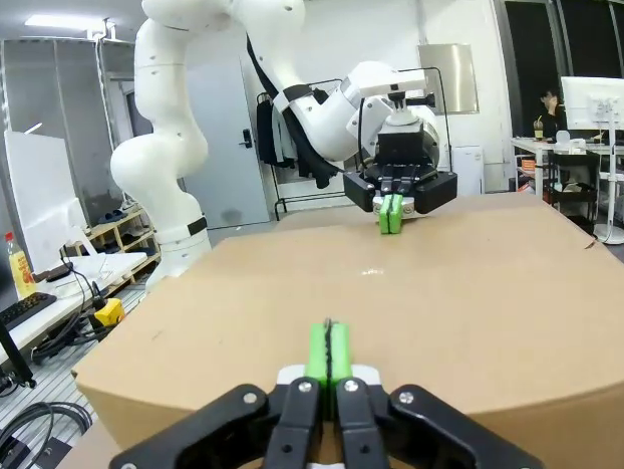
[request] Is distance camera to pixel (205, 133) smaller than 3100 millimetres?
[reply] No.
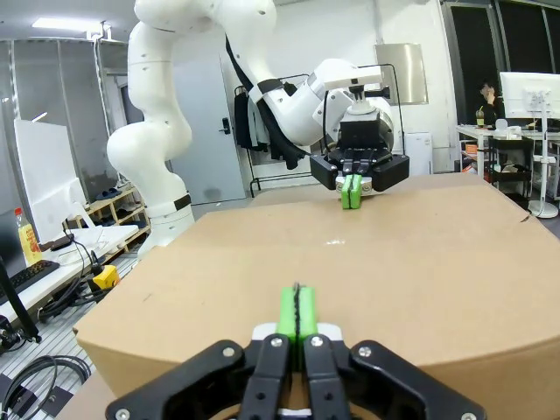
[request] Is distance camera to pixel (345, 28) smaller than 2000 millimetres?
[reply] No.
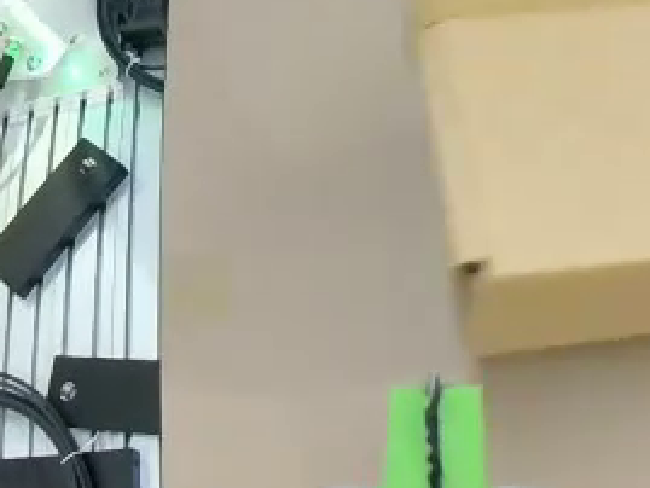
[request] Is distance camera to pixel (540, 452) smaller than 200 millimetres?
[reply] No.
